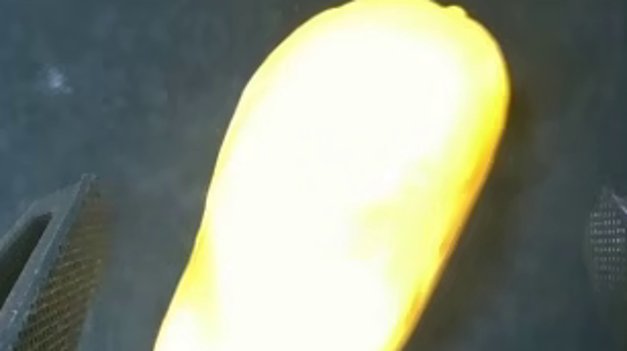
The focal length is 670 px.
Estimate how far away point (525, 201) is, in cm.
17.0
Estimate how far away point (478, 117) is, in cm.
13.1
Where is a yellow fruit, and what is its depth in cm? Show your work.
Position in the image: (329, 225)
Edge pixels: (210, 178), (440, 273)
Size in pixels = sqrt((440 - 210)**2 + (273 - 178)**2) = 249 px
True size ~ 5.4 cm
Depth = focal length * true size / size in pixels = 670 * 5.4 / 249 = 14.5 cm
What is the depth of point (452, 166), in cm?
13.2
